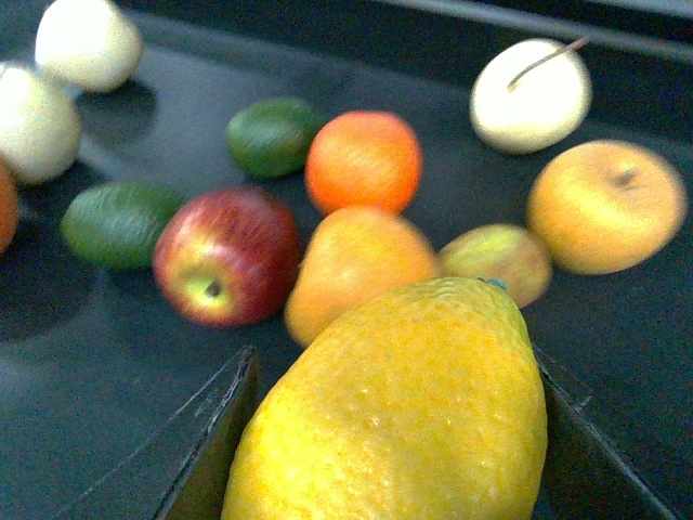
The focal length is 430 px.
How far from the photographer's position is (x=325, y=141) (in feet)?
0.886

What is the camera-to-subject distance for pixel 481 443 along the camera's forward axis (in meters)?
0.065

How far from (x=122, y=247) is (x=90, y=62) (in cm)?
22.9

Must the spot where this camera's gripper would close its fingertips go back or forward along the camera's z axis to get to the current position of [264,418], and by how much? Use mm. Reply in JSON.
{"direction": "back", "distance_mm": 26}

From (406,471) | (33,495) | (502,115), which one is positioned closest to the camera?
(406,471)

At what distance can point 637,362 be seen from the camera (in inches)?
9.86

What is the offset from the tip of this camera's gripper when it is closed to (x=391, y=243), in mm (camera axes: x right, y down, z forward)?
(15, -33, 119)

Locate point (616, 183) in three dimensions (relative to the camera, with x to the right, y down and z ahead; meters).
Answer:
(0.149, -0.045, 0.235)

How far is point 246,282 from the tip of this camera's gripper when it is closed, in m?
0.134

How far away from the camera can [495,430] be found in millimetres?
66

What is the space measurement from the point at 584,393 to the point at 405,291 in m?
0.038

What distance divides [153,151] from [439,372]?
37.8cm

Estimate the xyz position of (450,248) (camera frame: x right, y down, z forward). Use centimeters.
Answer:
(6.3, -1.0, 26.0)

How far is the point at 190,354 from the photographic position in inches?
10.15

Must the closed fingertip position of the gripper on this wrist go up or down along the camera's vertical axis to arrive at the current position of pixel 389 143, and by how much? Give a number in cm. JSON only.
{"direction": "up", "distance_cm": 9.7}

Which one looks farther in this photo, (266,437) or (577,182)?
(577,182)

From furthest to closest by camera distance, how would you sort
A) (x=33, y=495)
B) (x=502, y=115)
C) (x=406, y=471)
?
(x=502, y=115), (x=33, y=495), (x=406, y=471)

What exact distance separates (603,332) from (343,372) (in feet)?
0.812

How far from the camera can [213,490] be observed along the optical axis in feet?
0.245

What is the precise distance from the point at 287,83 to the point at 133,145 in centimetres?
15.9

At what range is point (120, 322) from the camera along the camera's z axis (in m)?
0.273

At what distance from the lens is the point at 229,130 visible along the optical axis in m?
0.317

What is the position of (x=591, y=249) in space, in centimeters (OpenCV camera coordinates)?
(13.8, -0.9, 24.0)

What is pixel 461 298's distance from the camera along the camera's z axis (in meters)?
0.084

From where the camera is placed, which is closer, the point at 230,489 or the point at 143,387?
the point at 230,489

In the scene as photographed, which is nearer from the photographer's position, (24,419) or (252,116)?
(24,419)
